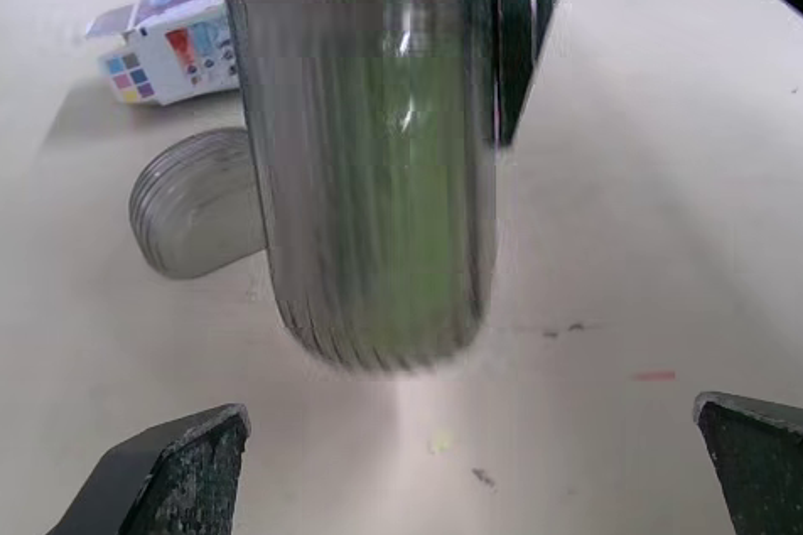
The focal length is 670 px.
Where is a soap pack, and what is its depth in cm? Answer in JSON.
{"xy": [176, 43], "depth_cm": 29.0}
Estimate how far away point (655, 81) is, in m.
0.282
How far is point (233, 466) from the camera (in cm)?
9.6
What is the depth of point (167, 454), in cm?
7.4
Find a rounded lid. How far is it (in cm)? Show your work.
Location: (193, 203)
Edge pixels: (182, 141), (205, 274)
Size in pixels = sqrt((205 - 182)^2 + (274 - 141)^2) = 135 px
Actual size ≈ 4.9 cm
Distance = focal length * actual size / size in pixels = 670 * 4.9 / 135 = 24.3 cm
